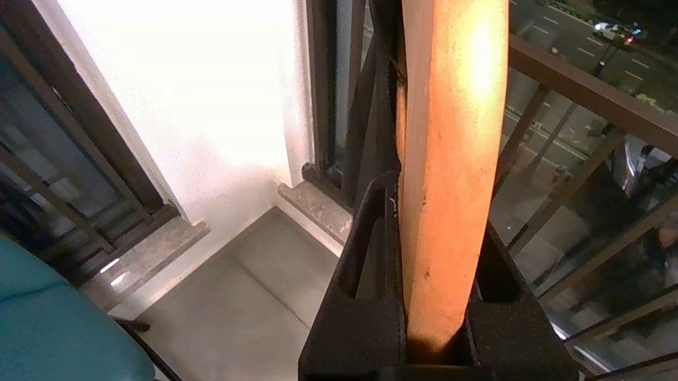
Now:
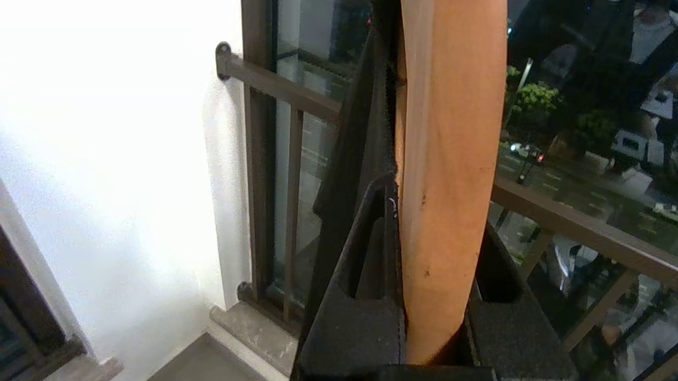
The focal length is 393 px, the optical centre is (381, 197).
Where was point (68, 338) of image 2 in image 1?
[165, 202]
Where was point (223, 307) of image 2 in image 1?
[290, 184]
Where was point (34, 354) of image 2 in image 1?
[142, 213]
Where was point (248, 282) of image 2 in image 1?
[311, 163]
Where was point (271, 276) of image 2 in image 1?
[332, 158]
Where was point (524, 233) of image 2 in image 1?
[594, 127]
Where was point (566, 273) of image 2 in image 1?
[633, 173]
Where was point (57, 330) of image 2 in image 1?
[157, 195]
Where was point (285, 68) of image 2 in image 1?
out of view
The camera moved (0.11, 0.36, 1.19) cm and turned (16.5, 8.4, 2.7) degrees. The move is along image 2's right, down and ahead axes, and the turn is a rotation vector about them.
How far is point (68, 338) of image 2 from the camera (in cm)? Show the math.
In image 1: (165, 202)
Lens distortion: small
Without the rotation = (165, 202) rotated by (-16.5, -8.4, -2.7) degrees = (71, 339)
Disparity in x = 71 − 68 = 3 px, too small to triangulate
Estimated depth ≈ 108.2 cm
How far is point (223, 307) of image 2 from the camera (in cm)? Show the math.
In image 1: (290, 184)
Lens distortion: small
Without the rotation = (290, 184) rotated by (-16.5, -8.4, -2.7) degrees = (224, 308)
Disparity in x = 224 − 223 = 1 px, too small to triangulate
Estimated depth ≈ 130.3 cm
